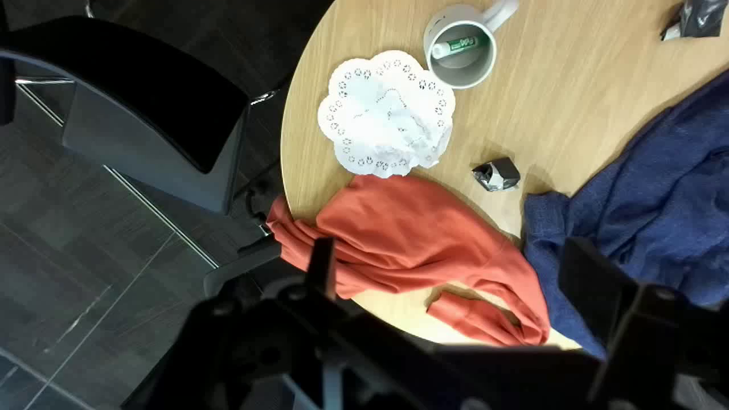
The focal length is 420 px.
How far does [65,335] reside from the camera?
2446mm

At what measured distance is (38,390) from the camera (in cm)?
265.4

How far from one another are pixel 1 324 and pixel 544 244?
3066 mm

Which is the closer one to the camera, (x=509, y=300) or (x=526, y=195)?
(x=526, y=195)

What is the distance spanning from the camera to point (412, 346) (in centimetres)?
8.8

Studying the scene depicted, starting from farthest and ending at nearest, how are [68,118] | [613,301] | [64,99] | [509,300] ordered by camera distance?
1. [64,99]
2. [68,118]
3. [509,300]
4. [613,301]

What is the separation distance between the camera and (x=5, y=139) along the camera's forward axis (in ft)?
5.787

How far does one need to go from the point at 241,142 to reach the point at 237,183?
69.1cm

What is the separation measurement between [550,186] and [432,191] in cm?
20.5

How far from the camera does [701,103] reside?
618 millimetres

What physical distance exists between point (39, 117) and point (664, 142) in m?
2.085

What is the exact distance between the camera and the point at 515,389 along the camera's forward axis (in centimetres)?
8.4

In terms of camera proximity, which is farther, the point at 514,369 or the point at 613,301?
the point at 613,301

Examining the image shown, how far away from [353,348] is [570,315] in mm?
856

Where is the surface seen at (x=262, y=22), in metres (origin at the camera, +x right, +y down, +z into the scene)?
(-0.349, -0.612, 1.392)

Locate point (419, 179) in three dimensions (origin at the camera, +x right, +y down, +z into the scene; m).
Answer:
(0.093, -0.047, 0.748)

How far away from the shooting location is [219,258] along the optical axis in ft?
6.507

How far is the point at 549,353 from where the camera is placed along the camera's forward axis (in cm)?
9.5

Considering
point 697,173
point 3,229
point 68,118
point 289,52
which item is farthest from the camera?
point 3,229

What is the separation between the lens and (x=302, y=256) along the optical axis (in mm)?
838

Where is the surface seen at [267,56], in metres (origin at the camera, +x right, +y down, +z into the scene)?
(-0.348, -0.520, 1.453)

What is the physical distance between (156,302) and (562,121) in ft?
7.148

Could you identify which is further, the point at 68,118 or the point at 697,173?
the point at 68,118
